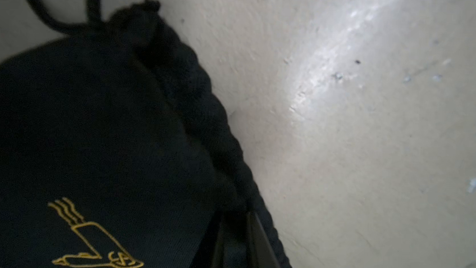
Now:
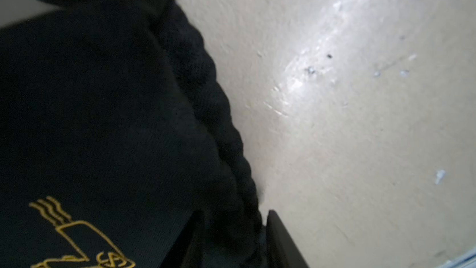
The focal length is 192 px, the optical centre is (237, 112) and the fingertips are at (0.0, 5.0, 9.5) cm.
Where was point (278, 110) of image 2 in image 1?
[302, 115]
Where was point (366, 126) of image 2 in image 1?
[394, 132]
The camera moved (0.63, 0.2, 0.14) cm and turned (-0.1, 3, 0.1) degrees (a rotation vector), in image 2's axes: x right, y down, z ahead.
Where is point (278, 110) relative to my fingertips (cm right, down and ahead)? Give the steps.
Match in image 1: (302, 115)
Lens distortion: small
Without the rotation = (302, 115) rotated by (0.1, -3, -0.1) degrees = (291, 115)
Shift in x = 291 - 278 = 13 px
Pixels from centre = 291 - 237 = 54 px
Depth = (focal length * move right - pixels from centre * move ahead) / shift = (192 * 0.63 - 54 * 0.14) / 13 = (120.96 - 7.56) / 13 = 113.4 / 13 = 8.7 cm
Right of the camera = (x - centre x) * depth / focal length = (278 - 237) * 8.7 / 192 = 1.9 cm
Down from the camera = (y - centre y) * depth / focal length = (110 - 112) * 8.7 / 192 = -0.1 cm
From the fingertips = (right, down, depth) - fingertips = (1.9, -0.1, 8.7) - (0.0, 5.0, 9.5) = (1.9, -5.1, -0.8) cm
Would closing now pinch that exact spot? no
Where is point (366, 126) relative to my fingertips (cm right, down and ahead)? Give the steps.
Match in image 1: (394, 132)
Lens distortion: small
Without the rotation = (394, 132) rotated by (0.1, -3, -0.1) degrees = (378, 131)
Shift in x = 378 - 366 = 12 px
Pixels from centre = 378 - 237 = 141 px
Depth = (focal length * move right - pixels from centre * move ahead) / shift = (192 * 0.63 - 141 * 0.14) / 12 = (120.96 - 19.74) / 12 = 101.22 / 12 = 8.4 cm
Right of the camera = (x - centre x) * depth / focal length = (366 - 237) * 8.4 / 192 = 5.6 cm
Down from the camera = (y - centre y) * depth / focal length = (126 - 112) * 8.4 / 192 = 0.6 cm
From the fingertips = (right, down, depth) - fingertips = (5.6, 0.6, 8.4) - (0.0, 5.0, 9.5) = (5.6, -4.4, -1.1) cm
Would closing now pinch that exact spot? no
